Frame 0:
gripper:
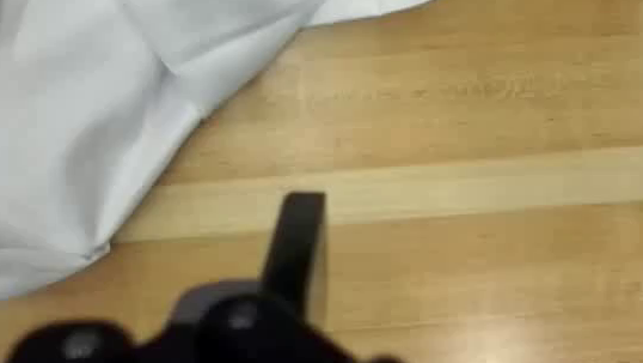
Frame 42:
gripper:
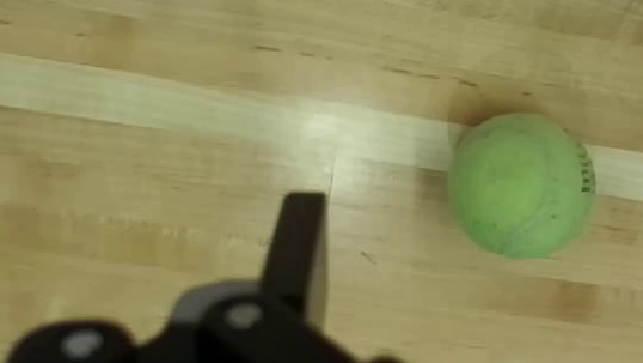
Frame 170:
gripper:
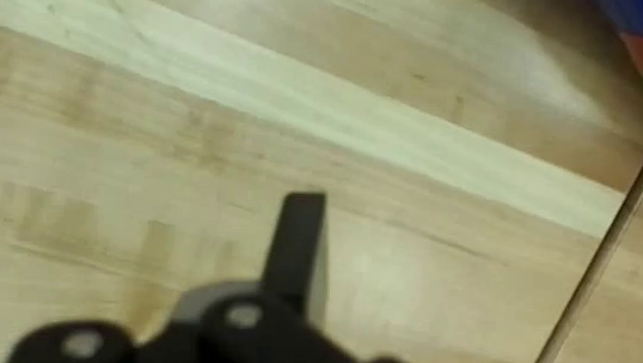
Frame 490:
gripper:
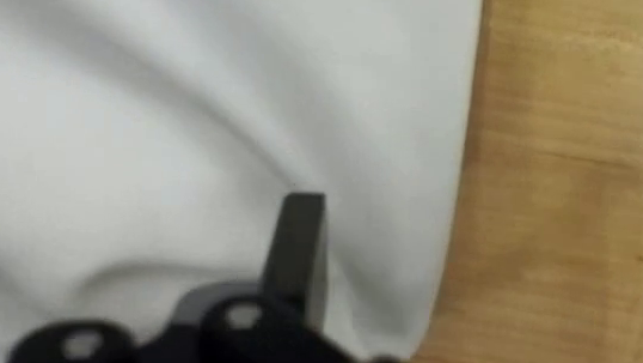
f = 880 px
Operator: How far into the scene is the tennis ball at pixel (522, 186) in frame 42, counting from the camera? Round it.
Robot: around 36 cm
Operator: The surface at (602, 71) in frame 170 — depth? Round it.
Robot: around 39 cm
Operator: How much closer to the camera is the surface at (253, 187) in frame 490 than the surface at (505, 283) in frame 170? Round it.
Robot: 22 cm
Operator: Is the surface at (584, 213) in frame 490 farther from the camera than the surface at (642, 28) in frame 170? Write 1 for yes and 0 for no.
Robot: 0
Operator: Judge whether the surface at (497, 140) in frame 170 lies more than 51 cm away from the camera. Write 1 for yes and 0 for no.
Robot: 0
